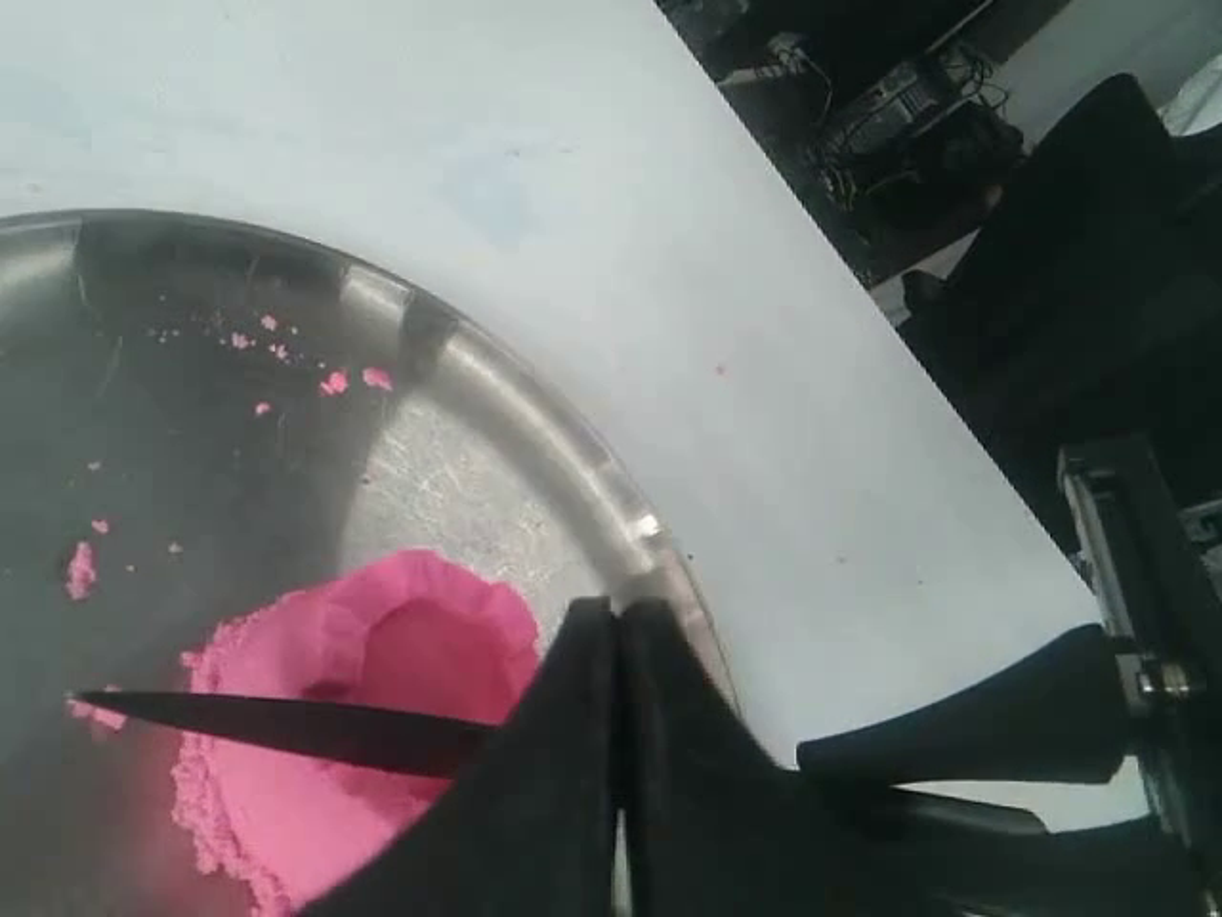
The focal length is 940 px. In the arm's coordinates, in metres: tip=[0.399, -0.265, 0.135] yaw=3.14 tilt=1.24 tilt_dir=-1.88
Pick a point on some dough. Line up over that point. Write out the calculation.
Dough: at (316, 803)
Where the gripper would land: (261, 874)
Gap right in the image ≈ 0.002 m
Gap up in the image ≈ 0.010 m
Image right, in the arm's axes = (cos(yaw), sin(yaw)) = (cos(3.14), sin(3.14)) = (-1.000, 0.002)
Image up, in the arm's axes = (-sin(yaw), cos(yaw)) = (-0.002, -1.000)
Move = gap right · image right + gap up · image up = 0.002 · (-1.000, 0.002) + 0.010 · (-0.002, -1.000) = (-0.002, -0.010) m
Target = tip + move = (0.399, -0.265) + (-0.002, -0.010) = (0.397, -0.275) m
Distance to move = √((-0.002)² + (-0.010)²) = 0.010 m
Lined up already (within 0.02 m)? 0.010 < 0.02, so yes
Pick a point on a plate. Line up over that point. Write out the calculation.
Plate: at (495, 392)
Where the gripper would land: (261, 874)
Gap right in the image ≈ 0.034 m
Gap up in the image ≈ 0.145 m
Image right, in the arm's axes = (cos(yaw), sin(yaw)) = (cos(3.14), sin(3.14)) = (-1.000, 0.002)
Image up, in the arm's axes = (-sin(yaw), cos(yaw)) = (-0.002, -1.000)
Move = gap right · image right + gap up · image up = 0.034 · (-1.000, 0.002) + 0.145 · (-0.002, -1.000) = (-0.034, -0.145) m
Target = tip + move = (0.399, -0.265) + (-0.034, -0.145) = (0.365, -0.410) m
Distance to move = √((-0.034)² + (-0.145)²) = 0.149 m
Lined up already (within 0.02 m)? 0.149 ≥ 0.02, so no
